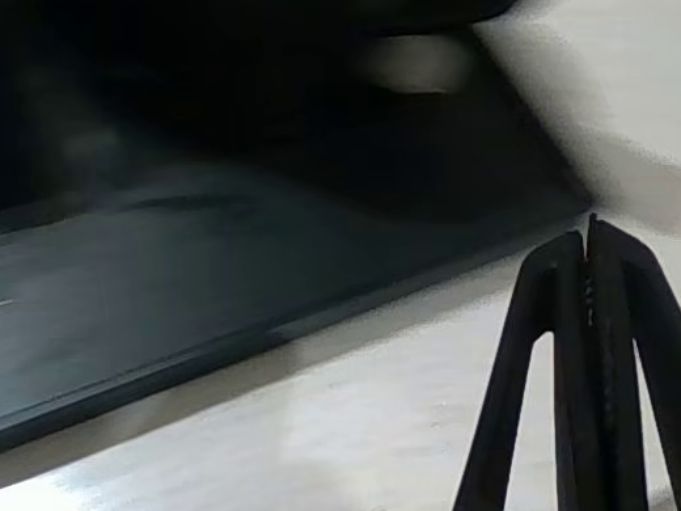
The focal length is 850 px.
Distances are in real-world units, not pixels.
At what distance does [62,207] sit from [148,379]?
0.227 feet

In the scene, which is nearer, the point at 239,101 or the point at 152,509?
the point at 152,509

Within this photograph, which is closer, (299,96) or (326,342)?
(326,342)

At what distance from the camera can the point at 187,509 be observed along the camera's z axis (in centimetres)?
25.6

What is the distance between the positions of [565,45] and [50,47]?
0.645ft

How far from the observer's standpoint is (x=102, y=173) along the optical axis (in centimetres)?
30.6

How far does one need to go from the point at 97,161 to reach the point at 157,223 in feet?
0.11

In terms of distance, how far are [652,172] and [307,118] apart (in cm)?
13.4

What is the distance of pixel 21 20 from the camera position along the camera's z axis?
1.058 ft

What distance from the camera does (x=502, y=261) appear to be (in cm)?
29.4

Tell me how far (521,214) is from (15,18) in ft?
0.61

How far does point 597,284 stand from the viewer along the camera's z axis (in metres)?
0.11

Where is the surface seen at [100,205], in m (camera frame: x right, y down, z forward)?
(-0.076, -0.016, 0.300)

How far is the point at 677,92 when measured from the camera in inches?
13.33

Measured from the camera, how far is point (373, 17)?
28.7 centimetres

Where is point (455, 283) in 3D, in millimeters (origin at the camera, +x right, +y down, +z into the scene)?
(41, 10, 291)

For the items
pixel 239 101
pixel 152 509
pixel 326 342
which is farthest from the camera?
pixel 239 101

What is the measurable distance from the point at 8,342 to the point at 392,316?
115 mm

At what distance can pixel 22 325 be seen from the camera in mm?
279

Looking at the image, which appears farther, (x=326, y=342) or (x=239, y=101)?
(x=239, y=101)

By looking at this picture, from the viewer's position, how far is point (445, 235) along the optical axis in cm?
29.1

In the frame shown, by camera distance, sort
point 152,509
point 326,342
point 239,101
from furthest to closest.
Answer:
point 239,101
point 326,342
point 152,509

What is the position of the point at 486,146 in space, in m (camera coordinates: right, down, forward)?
(0.055, -0.040, 0.308)
